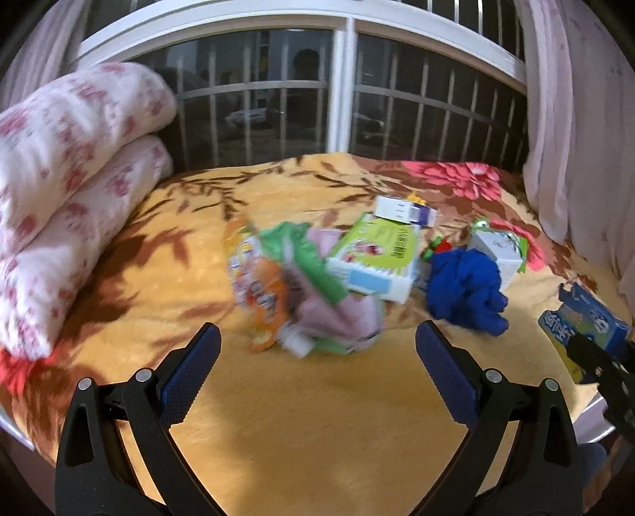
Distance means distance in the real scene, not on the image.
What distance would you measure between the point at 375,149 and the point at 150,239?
2.257ft

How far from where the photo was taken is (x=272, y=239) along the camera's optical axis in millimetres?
215

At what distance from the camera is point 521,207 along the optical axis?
52.6cm

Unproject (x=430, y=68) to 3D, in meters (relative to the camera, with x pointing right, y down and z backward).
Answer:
(0.356, -0.609, -0.542)

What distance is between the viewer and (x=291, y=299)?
0.17 metres

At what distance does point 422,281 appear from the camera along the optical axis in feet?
0.92

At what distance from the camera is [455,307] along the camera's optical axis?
20.9cm

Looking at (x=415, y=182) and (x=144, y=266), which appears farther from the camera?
(x=415, y=182)

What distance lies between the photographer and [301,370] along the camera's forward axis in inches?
6.80

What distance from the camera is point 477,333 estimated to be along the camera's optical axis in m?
0.20

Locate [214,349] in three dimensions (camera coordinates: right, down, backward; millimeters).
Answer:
(-48, 42, -99)

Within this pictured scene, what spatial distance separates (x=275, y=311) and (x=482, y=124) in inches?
38.14

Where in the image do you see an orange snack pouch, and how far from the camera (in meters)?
[258,290], 0.183 meters

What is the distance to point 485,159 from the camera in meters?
0.75

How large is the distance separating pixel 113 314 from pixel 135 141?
0.37 meters

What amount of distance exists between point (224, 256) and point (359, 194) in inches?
11.47

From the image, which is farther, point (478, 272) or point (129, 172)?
point (129, 172)
